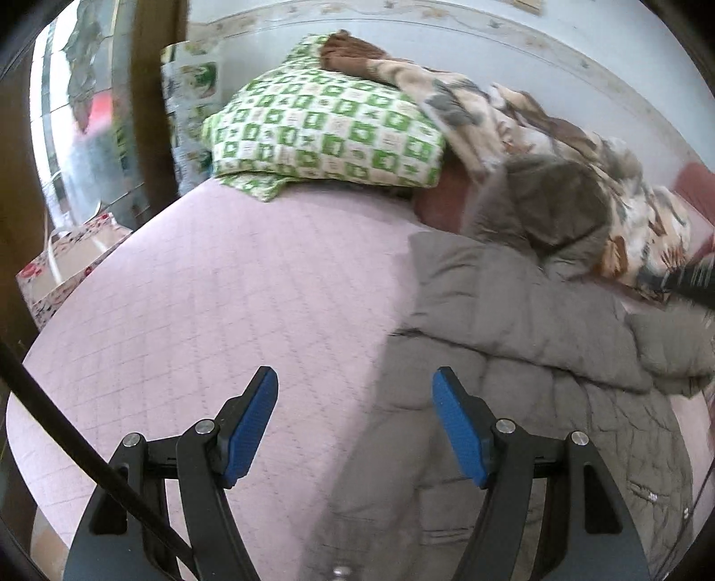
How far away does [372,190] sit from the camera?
22.63 inches

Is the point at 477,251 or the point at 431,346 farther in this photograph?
the point at 477,251

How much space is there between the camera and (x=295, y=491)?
0.581 ft

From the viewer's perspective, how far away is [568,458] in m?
0.053

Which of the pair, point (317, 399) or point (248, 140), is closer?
point (317, 399)

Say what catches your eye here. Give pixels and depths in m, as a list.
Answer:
- bed [224, 313]: 0.304 m
- green-printed packaging [190, 90]: 0.528 m
- coat [527, 358]: 0.251 m

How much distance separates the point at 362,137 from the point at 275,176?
0.709 feet

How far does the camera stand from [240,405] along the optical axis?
0.273 feet

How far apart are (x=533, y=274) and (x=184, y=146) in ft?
3.106

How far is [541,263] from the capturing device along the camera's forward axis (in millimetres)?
422

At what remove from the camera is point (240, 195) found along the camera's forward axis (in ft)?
1.692

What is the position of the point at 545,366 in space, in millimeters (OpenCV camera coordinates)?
(215, 75, 252)

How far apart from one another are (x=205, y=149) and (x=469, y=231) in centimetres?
80.3

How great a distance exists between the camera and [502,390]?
226 millimetres

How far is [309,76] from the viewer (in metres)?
0.441

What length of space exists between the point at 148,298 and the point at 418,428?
1.206ft

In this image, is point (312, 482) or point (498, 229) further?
point (498, 229)

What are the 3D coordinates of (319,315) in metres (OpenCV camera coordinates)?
(-0.042, 0.018, 0.320)
